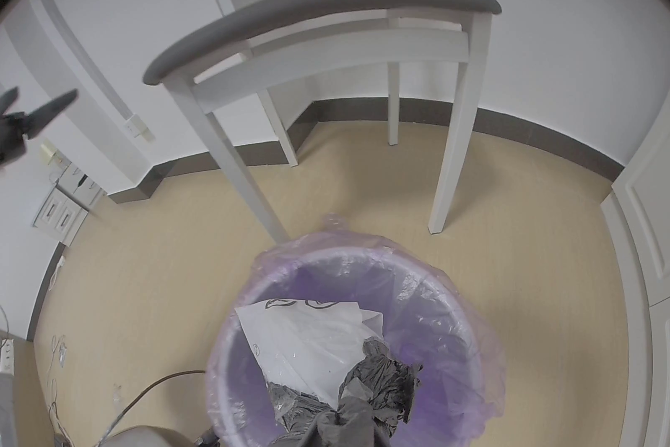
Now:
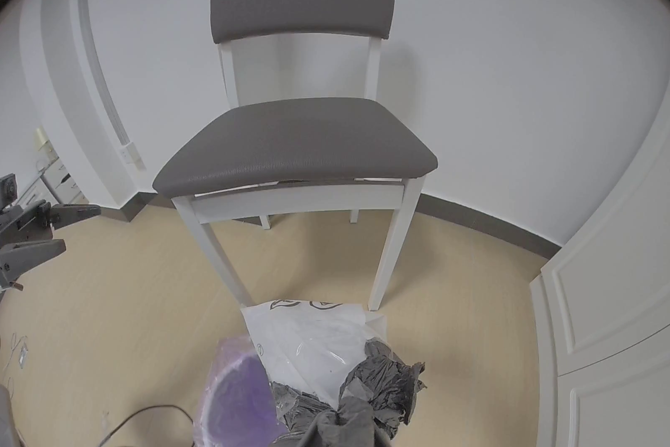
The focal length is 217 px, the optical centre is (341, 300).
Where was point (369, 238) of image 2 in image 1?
[415, 158]
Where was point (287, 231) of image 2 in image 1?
[319, 163]
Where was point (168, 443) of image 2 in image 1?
[200, 416]
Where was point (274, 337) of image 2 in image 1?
moved
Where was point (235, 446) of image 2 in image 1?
[273, 411]
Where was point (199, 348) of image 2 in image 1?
[232, 302]
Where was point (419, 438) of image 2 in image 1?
[509, 388]
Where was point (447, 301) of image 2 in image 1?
[520, 220]
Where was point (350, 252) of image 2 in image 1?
[396, 174]
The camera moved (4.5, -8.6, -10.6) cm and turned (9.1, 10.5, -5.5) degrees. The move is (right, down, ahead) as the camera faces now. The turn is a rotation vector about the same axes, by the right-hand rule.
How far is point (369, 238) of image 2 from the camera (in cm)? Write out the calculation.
Same point in image 1: (415, 158)
Lens distortion: too large to triangulate
Depth ~ 75.5 cm
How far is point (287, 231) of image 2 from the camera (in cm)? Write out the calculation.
Same point in image 1: (319, 163)
Lens distortion: too large to triangulate
Depth ~ 76.2 cm
